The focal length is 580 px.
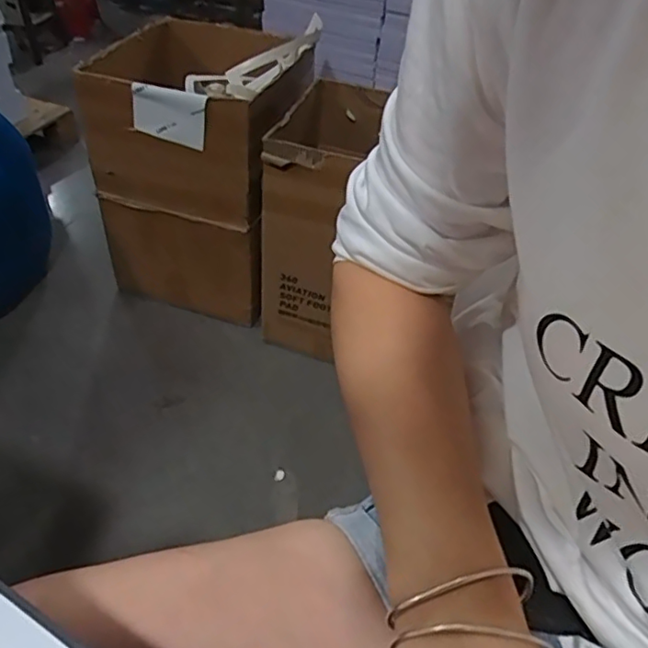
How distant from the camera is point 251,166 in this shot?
1.158 metres

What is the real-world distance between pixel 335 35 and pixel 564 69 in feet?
4.577

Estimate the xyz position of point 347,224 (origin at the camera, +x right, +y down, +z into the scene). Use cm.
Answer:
(1.4, -6.0, 34.7)

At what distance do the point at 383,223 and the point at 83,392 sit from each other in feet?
3.653

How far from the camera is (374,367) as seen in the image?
32.4 cm

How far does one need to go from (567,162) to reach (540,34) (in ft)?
0.149

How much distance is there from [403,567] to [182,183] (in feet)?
3.496

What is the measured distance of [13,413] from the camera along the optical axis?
1193mm

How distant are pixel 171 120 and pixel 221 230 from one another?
0.260 m

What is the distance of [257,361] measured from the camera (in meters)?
1.370

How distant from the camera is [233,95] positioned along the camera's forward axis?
41.42 inches

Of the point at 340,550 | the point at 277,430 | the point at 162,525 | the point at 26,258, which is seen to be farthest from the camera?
the point at 26,258

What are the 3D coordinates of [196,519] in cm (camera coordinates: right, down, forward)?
(-24.3, 36.8, 110.5)

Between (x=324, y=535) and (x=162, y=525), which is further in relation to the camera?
(x=162, y=525)

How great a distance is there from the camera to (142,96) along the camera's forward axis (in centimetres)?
108.9

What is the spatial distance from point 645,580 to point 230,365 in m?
1.165

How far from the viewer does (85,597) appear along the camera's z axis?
340 millimetres

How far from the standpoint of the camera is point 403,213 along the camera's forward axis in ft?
1.023

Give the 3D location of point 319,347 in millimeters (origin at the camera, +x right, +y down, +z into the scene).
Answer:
(-12, 54, 1357)

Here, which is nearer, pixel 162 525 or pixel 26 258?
pixel 162 525

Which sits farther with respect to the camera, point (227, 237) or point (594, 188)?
point (227, 237)

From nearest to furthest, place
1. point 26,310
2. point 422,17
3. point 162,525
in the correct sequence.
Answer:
point 422,17 < point 162,525 < point 26,310

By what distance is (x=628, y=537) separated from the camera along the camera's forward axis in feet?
0.808
